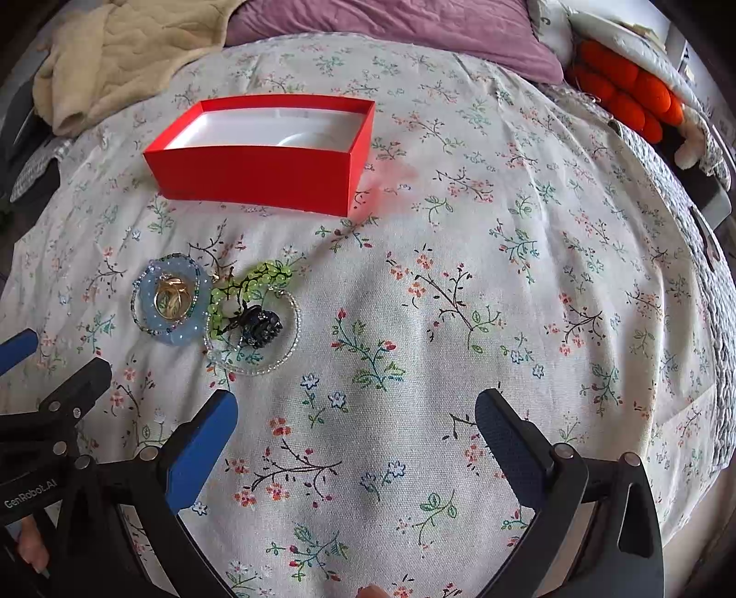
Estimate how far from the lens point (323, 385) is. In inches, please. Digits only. 5.9
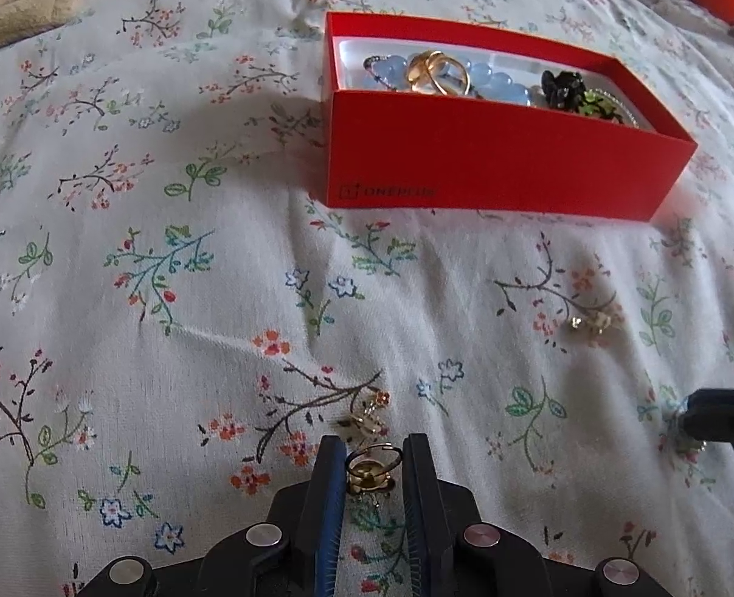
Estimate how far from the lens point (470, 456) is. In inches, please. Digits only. 5.2
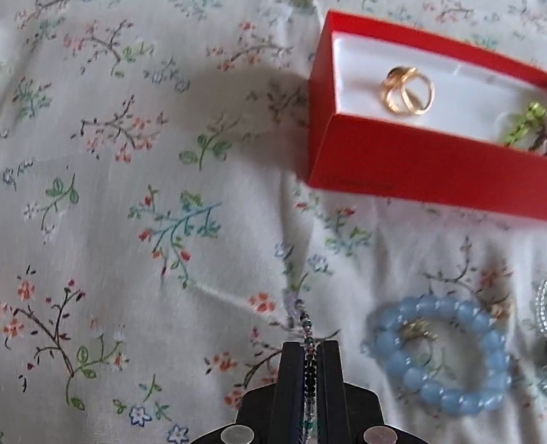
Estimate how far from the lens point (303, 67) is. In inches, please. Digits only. 10.7
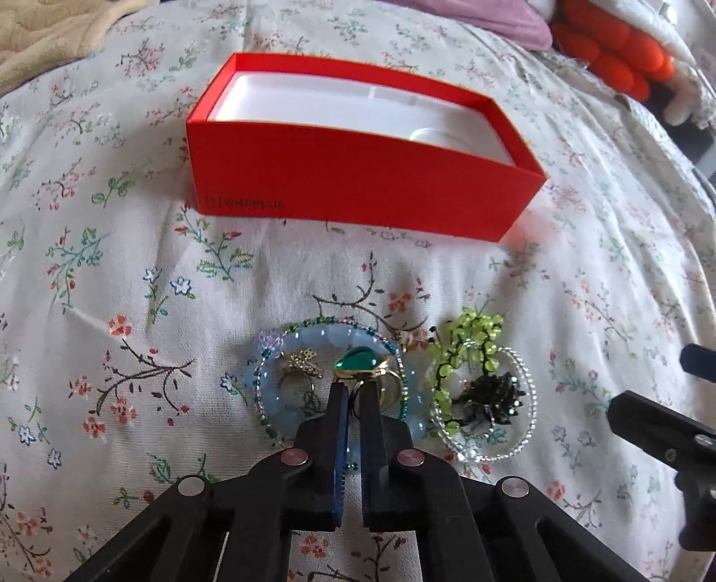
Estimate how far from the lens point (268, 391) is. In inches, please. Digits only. 4.9
